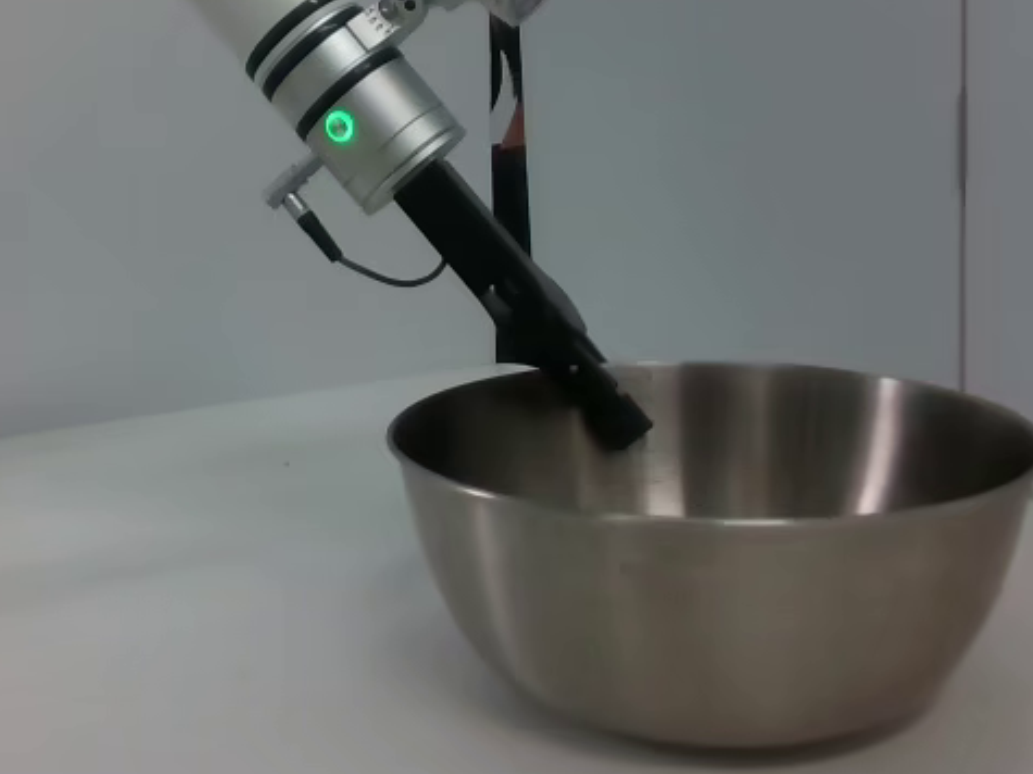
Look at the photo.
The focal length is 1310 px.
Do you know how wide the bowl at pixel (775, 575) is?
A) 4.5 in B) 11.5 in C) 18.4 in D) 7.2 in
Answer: D)
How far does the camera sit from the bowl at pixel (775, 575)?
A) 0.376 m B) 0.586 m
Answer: A)
